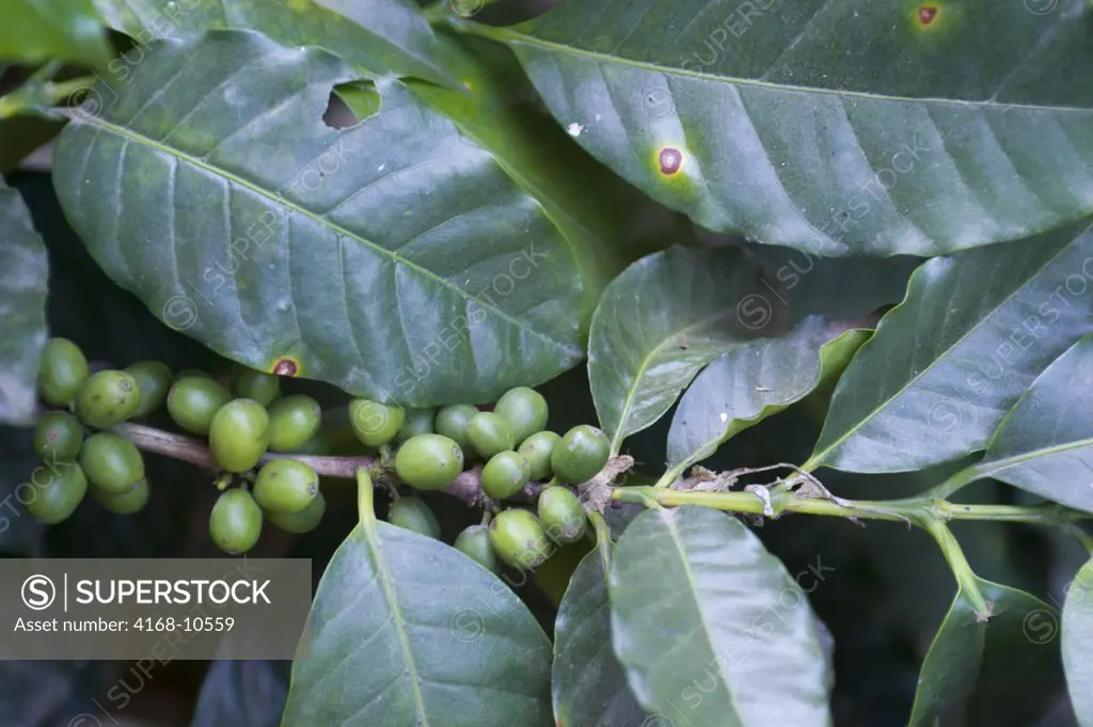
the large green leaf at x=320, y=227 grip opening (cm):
6.4
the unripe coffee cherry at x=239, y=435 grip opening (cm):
1.2
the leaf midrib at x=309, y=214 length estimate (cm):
11.2
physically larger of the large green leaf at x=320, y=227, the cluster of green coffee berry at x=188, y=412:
large green leaf
